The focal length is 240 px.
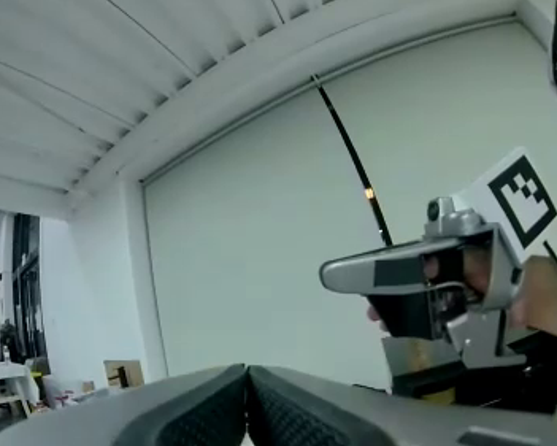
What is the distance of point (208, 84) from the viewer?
1.66m

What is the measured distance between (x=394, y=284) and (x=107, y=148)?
2672 millimetres

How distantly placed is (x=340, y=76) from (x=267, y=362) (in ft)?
6.63

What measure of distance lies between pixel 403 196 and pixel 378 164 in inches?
9.49

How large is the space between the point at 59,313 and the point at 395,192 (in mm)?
3788

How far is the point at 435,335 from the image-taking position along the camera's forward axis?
168 millimetres

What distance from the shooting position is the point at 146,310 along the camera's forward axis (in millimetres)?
1702

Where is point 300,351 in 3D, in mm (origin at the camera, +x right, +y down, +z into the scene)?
(151, 781, 1351)

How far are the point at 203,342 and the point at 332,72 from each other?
2177mm

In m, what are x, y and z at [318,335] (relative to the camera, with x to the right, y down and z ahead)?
(0.248, 0.664, 1.338)

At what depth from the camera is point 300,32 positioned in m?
1.46

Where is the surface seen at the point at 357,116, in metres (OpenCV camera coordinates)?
(0.521, -0.692, 1.506)

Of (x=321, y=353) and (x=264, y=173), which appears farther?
(x=264, y=173)

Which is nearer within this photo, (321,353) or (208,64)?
(321,353)

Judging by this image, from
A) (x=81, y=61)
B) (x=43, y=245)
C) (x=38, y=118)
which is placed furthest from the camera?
(x=43, y=245)

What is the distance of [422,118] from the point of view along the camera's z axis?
4.450 ft

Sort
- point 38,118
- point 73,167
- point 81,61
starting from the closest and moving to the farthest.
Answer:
point 81,61
point 38,118
point 73,167

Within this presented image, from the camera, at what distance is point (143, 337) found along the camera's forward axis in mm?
1579

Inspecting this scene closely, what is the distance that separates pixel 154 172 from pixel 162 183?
0.573 ft

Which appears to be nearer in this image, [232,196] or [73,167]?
[232,196]

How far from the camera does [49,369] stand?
218.7 cm

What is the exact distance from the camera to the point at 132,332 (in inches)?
63.57

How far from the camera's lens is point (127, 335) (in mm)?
1631
